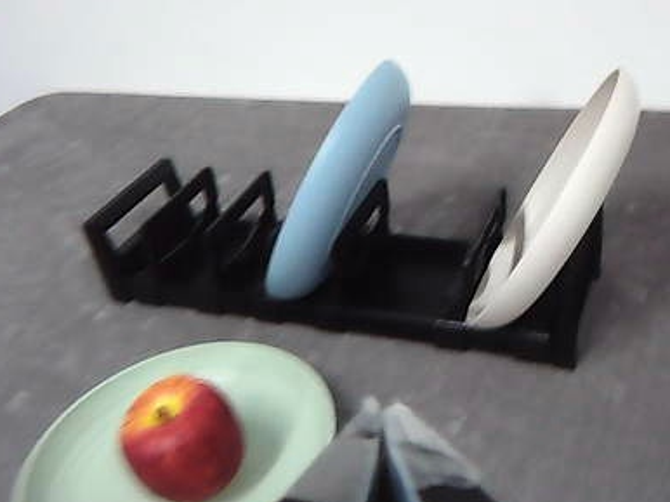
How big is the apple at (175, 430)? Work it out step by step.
Actual size ≈ 7.6 cm
Opposite edges: (147, 388), (217, 492)
Apparent size = √((217 − 147)² + (492 − 388)²) = 125 px
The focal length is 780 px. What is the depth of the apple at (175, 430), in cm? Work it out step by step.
Depth = focal length × actual size ÷ apparent size = 780 × 7.6 ÷ 125 = 47.4 cm
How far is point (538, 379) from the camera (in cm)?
53.9
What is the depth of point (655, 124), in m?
0.807
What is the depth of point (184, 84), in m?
1.041
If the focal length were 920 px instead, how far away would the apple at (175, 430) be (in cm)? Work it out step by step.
Depth = focal length × actual size ÷ apparent size = 920 × 7.6 ÷ 125 = 55.9 cm
